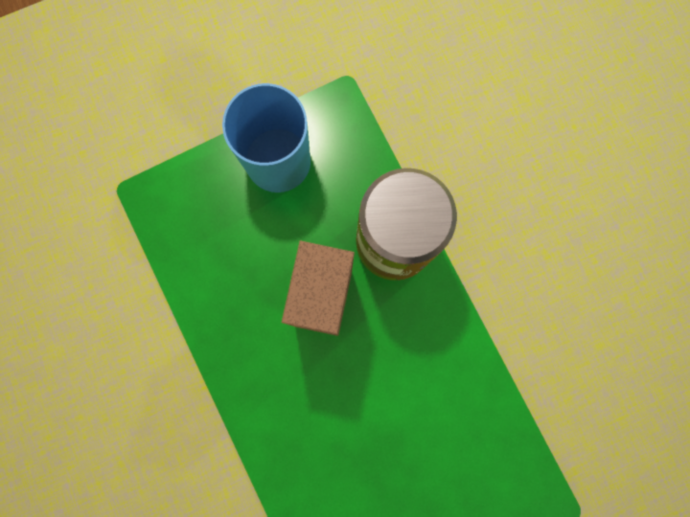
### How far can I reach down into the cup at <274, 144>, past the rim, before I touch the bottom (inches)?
4 in.

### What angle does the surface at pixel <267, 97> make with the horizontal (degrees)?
89 deg.

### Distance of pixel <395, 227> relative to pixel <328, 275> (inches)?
2 in.

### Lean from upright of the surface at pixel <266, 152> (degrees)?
90 deg.

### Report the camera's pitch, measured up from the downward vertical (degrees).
7 deg.

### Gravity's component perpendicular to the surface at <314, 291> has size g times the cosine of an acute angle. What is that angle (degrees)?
0 deg.

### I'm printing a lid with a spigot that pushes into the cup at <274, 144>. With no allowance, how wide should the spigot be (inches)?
2 in.

